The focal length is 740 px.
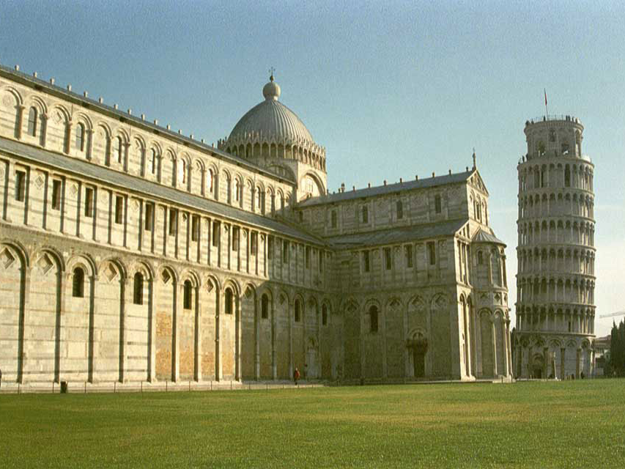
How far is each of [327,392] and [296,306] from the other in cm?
2494

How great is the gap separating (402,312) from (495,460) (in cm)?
5044

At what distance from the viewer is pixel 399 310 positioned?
60.3 m

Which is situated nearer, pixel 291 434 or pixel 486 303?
pixel 291 434

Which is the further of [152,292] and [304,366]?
[304,366]

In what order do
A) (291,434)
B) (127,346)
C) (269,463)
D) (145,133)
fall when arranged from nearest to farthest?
(269,463), (291,434), (127,346), (145,133)

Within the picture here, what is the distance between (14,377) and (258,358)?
66.2 ft

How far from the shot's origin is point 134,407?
21.6 metres

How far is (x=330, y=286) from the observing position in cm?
6323

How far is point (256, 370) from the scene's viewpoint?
5318 centimetres

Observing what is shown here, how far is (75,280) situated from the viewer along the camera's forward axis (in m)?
40.5

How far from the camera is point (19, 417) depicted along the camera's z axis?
17454mm

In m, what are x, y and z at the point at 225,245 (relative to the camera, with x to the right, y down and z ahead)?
(-6.12, 0.80, 51.77)

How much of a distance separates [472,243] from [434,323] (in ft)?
26.2

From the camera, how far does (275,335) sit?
55293 millimetres

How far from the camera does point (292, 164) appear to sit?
233 feet

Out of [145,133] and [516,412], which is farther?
[145,133]

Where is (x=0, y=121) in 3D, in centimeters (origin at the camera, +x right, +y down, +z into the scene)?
(-1822, -661, 4322)

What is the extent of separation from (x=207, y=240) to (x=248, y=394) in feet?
65.7

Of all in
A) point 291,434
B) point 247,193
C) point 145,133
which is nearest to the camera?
point 291,434

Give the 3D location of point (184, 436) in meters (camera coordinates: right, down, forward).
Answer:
(-2.28, 3.60, 13.15)

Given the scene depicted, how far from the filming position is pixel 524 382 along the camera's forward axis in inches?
1968

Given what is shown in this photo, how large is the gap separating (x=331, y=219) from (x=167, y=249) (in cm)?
2486
